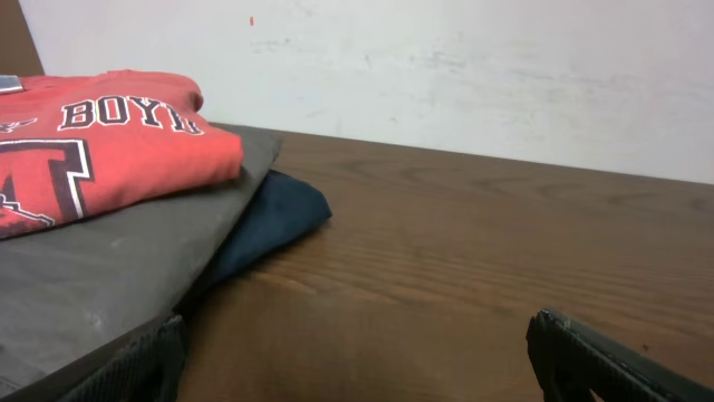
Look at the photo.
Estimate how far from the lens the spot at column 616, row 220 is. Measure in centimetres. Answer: 48.0 centimetres
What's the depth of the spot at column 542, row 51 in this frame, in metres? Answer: 0.520 metres
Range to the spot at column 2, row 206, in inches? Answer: 7.3 inches
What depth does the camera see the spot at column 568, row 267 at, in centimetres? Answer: 38.7 centimetres
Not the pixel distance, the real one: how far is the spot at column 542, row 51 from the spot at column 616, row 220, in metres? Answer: 0.257 metres
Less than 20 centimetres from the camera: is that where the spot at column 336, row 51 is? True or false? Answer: false
